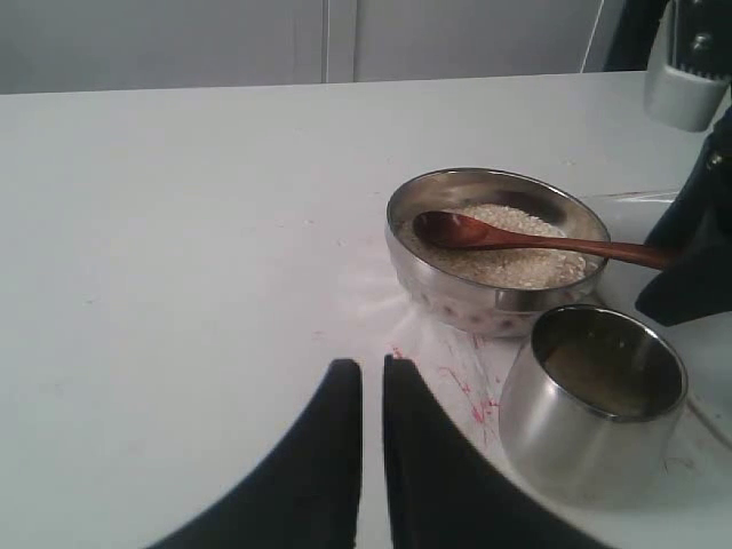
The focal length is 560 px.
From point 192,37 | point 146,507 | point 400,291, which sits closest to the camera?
point 146,507

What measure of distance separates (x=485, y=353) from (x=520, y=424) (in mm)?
92

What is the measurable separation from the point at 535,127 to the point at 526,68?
0.471 m

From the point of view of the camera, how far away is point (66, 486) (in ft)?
1.018

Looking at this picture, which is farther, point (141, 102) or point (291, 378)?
point (141, 102)

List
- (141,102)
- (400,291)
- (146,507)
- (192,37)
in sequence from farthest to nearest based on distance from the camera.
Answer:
(192,37)
(141,102)
(400,291)
(146,507)

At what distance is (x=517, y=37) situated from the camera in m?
1.084

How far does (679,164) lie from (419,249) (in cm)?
40.3

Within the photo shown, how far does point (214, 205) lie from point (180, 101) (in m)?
0.258

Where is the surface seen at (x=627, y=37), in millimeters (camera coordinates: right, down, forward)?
(514, -414, 1110)

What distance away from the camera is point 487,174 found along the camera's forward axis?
48.0 centimetres

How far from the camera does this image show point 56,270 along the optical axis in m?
0.451

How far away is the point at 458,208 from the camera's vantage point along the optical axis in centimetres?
48.3

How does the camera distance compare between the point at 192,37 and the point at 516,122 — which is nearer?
the point at 516,122

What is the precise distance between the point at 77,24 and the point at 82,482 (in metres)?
0.818

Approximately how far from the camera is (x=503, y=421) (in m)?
0.331

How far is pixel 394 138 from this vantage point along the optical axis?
2.202 ft

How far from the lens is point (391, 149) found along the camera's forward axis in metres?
0.652

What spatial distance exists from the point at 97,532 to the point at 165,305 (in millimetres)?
169

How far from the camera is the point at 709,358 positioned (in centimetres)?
40.8

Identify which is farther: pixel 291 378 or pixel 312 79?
pixel 312 79

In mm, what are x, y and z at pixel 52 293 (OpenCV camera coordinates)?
(-236, 34, 431)

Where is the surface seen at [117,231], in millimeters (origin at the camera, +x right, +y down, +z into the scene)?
(-216, -15, 497)
